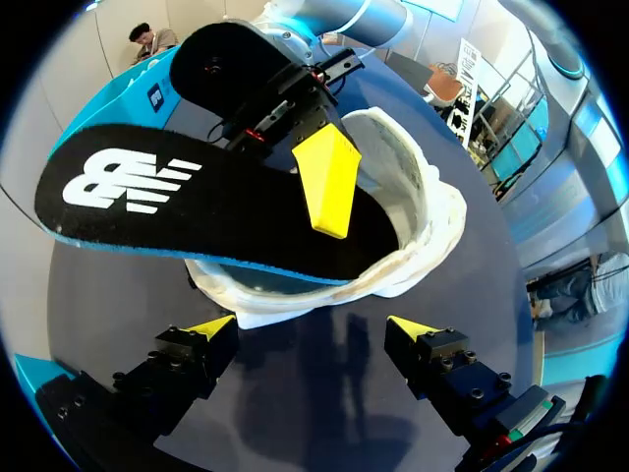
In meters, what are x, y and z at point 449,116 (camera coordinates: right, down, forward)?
(1.301, -1.182, 1.390)

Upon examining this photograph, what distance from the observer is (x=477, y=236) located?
0.808 feet

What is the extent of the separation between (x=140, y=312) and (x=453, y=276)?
391mm

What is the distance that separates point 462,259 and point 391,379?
180mm

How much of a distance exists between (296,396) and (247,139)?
22.4 centimetres

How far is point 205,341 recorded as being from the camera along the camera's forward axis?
0.222 feet

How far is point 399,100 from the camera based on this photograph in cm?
38.6

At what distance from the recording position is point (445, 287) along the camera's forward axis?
213 mm

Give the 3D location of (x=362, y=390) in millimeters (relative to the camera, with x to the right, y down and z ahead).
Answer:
(50, 150, 165)

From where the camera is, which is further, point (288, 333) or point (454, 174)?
point (454, 174)

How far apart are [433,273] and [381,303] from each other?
0.263 feet

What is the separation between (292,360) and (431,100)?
6.022 feet

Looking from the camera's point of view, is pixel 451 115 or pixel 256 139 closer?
pixel 256 139

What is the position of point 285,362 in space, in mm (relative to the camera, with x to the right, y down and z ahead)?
(-26, 116, 174)

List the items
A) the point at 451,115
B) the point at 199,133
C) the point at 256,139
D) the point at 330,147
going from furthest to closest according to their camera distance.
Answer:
the point at 451,115 > the point at 199,133 > the point at 256,139 > the point at 330,147

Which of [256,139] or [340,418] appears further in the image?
[340,418]

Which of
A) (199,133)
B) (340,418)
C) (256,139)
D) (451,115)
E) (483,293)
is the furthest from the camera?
(451,115)

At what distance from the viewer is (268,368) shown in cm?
17.0

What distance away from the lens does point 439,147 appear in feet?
1.058

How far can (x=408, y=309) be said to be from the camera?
20.1 cm

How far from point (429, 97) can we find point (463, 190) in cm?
138.0

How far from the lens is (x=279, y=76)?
0.102 m

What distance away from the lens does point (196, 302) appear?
0.189 m
